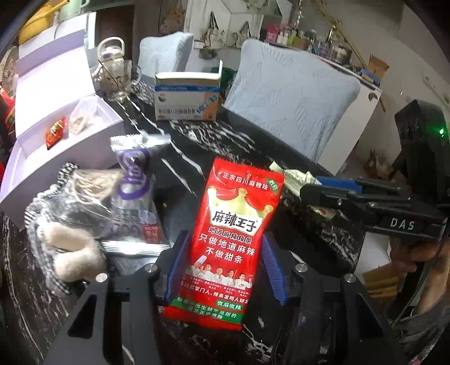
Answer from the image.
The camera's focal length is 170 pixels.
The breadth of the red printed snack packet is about 49 mm.
